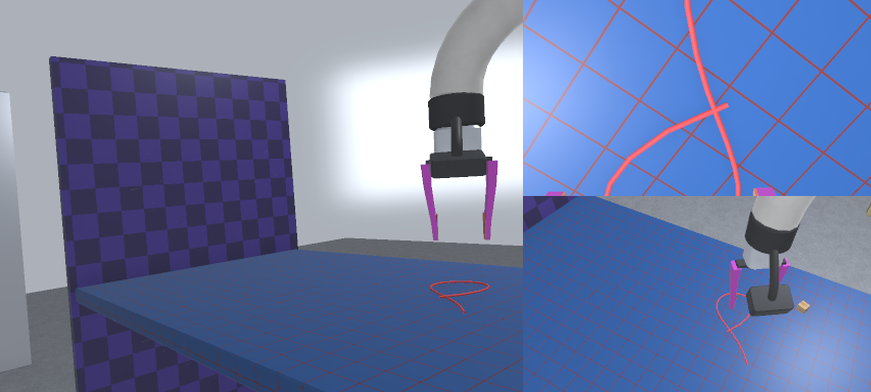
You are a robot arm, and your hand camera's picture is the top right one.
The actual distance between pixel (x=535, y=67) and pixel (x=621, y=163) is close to 2.9 in.
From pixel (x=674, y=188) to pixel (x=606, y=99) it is 2.7 in.
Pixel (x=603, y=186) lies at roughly 7.8 in from the camera.
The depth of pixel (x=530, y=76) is 6.9 in.
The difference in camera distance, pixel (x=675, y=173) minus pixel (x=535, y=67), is 1.0 in.
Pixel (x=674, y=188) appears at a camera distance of 8.0 in.
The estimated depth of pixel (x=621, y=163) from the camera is 7.7 in.
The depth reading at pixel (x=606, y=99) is 7.1 in.
